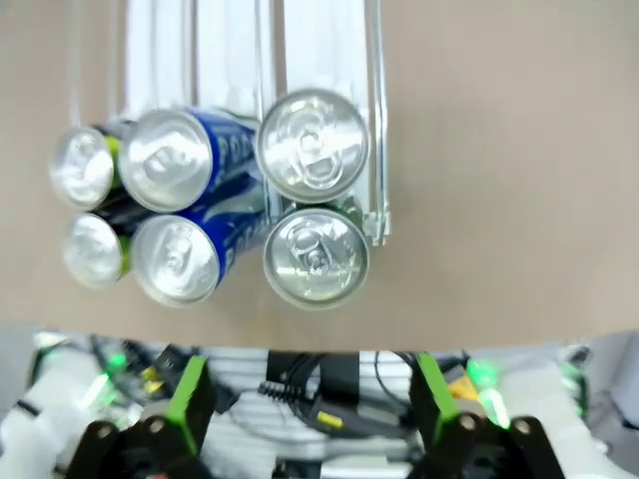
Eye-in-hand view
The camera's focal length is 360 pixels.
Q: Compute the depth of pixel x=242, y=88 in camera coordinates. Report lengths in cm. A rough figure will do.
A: about 27 centimeters
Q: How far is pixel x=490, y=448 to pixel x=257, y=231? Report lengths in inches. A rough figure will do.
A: about 8 inches
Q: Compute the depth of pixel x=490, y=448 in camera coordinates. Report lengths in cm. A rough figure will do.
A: about 8 centimeters
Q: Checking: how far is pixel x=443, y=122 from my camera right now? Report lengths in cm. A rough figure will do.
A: about 28 centimeters
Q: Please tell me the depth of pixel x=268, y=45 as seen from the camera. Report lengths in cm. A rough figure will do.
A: about 26 centimeters
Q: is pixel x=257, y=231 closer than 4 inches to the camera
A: no
